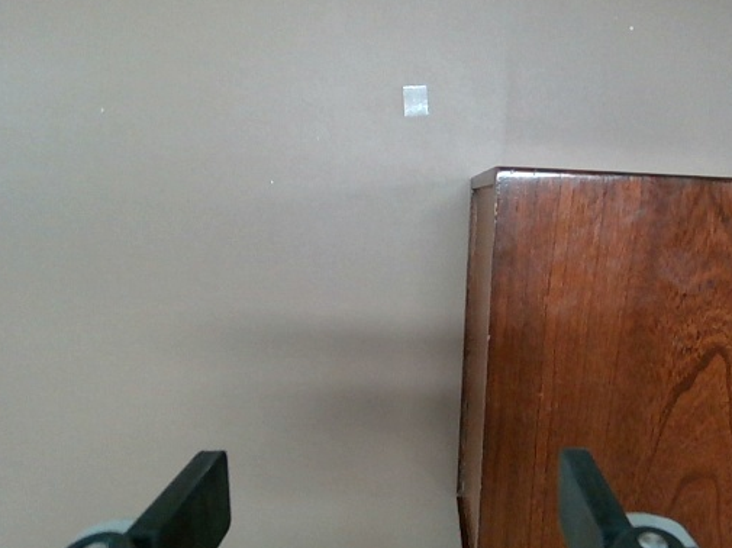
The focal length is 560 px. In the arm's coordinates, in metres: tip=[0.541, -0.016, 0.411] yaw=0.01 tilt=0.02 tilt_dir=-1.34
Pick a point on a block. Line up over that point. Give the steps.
Block: pixel (664, 324)
Where the gripper would land: (417, 266)
Error right in the image ≈ 0.169 m
Error up in the image ≈ -0.013 m
Image right, in the arm's axes = (cos(yaw), sin(yaw)) = (cos(0.01), sin(0.01)) = (1.000, 0.010)
Image up, in the arm's axes = (-sin(yaw), cos(yaw)) = (-0.010, 1.000)
Move = error right * image right + error up * image up = 0.169 * (1.000, 0.010) + (-0.013) * (-0.010, 1.000) = (0.169, -0.011) m
New position = tip + move = (0.541, -0.016) + (0.169, -0.011) = (0.710, -0.027) m
Distance to move = sqrt(0.169^2 + (-0.011)^2) = 0.169 m
Already lined up (within 0.02 m)? 0.169 >= 0.02, so no
